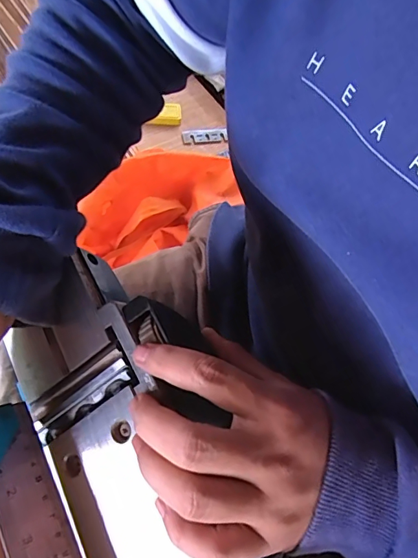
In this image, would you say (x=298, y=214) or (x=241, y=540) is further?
(x=298, y=214)

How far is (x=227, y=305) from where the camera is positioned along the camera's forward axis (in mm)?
384

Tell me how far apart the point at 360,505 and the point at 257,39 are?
0.268 metres

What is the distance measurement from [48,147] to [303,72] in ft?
0.516

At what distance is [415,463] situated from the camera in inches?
8.93

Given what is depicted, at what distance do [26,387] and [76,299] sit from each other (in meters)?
0.066

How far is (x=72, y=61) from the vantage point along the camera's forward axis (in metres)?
0.275

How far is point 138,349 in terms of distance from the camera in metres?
0.235

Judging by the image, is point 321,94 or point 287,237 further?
point 287,237

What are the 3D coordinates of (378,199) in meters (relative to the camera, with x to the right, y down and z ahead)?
(0.094, -0.044, 0.238)

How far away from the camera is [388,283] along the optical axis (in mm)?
232

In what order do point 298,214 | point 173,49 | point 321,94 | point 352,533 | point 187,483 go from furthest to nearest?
point 173,49, point 298,214, point 321,94, point 352,533, point 187,483

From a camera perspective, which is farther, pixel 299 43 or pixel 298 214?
pixel 298 214

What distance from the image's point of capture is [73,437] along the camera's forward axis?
0.252 metres

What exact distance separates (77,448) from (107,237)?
1.367 ft

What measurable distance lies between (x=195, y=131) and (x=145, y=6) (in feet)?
1.455

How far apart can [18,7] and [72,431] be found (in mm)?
960

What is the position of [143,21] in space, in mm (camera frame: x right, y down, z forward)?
(-45, -175, 291)

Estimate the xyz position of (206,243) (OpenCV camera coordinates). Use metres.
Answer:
(-0.003, -0.034, 0.409)

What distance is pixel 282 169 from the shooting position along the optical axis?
11.24 inches

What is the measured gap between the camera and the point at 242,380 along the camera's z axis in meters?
0.217

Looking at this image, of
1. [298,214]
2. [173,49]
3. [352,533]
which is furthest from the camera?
[173,49]

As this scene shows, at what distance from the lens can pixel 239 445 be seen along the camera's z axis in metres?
0.201
